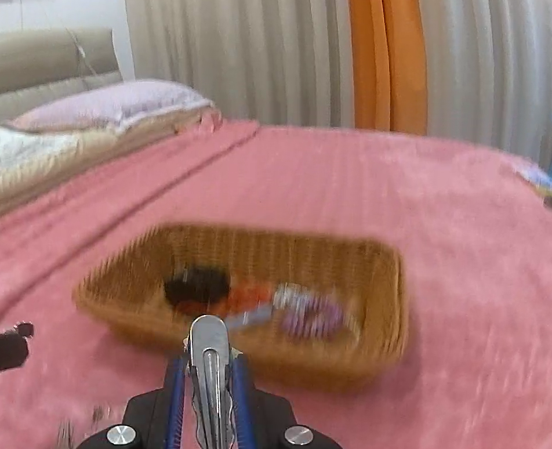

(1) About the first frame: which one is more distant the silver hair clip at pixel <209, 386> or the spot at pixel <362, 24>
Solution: The spot at pixel <362, 24> is further away.
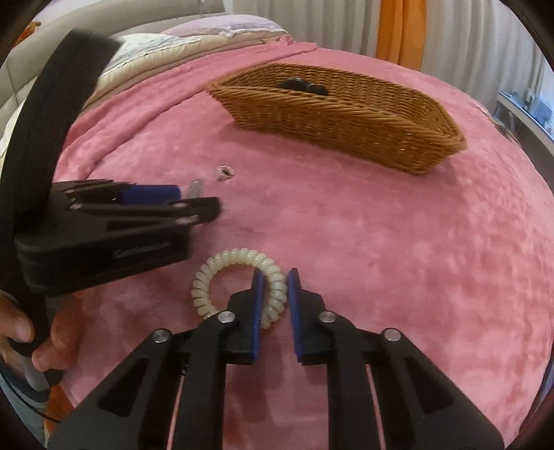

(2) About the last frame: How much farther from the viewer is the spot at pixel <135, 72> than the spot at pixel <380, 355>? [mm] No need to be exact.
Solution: It's 303 mm farther away.
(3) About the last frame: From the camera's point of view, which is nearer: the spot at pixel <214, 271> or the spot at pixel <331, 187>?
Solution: That's the spot at pixel <214, 271>.
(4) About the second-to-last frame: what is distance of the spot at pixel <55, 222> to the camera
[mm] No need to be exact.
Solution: Somewhere near 564 mm.
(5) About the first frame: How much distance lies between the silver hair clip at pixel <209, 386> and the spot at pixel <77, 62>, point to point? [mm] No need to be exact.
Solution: Roughly 1740 mm in a straight line.
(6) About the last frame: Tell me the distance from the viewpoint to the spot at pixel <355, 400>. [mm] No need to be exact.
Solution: About 40 mm from the camera.
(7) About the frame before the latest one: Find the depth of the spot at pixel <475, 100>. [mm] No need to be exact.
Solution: About 1727 mm.
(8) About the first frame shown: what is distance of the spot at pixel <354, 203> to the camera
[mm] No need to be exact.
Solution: About 637 mm from the camera.
